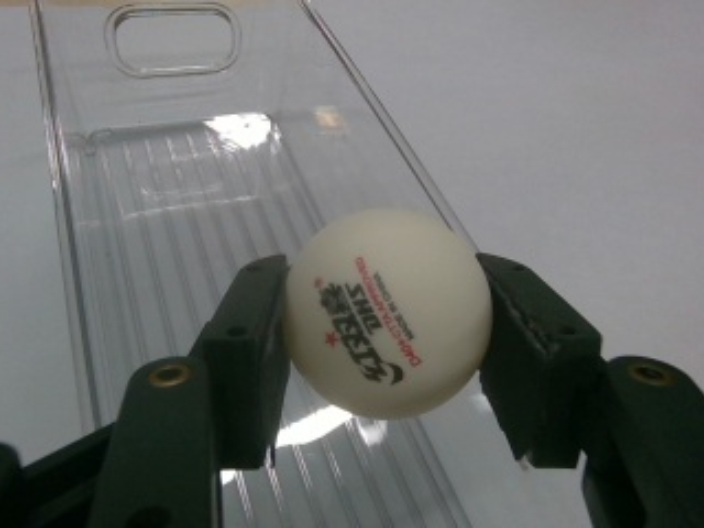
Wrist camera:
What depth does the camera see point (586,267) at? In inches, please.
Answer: 9.5 inches
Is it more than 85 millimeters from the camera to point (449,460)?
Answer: yep
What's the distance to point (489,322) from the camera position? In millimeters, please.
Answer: 76 millimeters
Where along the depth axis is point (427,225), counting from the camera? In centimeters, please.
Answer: 7.8 centimeters
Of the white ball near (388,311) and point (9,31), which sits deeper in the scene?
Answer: point (9,31)
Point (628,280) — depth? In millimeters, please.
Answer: 242 millimeters
